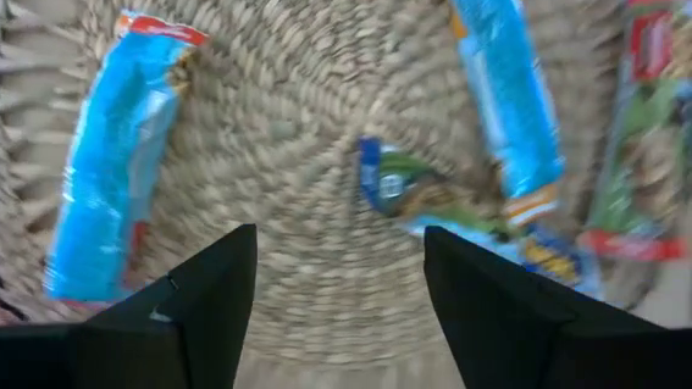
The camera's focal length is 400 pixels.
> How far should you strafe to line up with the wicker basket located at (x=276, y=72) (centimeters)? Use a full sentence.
Measured left/right from the fingertips, the wicker basket located at (x=276, y=72) sits 2.3 cm left.
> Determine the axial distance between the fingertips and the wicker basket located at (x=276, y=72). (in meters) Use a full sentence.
For the fingertips to be even with the wicker basket located at (x=276, y=72), the arm must advance 0.088 m.
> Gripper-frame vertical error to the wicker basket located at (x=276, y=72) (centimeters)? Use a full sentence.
The up/down offset of the wicker basket located at (x=276, y=72) from the tool axis, in the gripper frame, is 3.7 cm up.
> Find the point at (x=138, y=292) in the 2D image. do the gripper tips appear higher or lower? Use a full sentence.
The gripper tips are higher in the 2D image.
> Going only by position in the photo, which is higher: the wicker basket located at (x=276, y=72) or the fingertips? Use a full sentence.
In the photo, the wicker basket located at (x=276, y=72) appears higher than the fingertips.
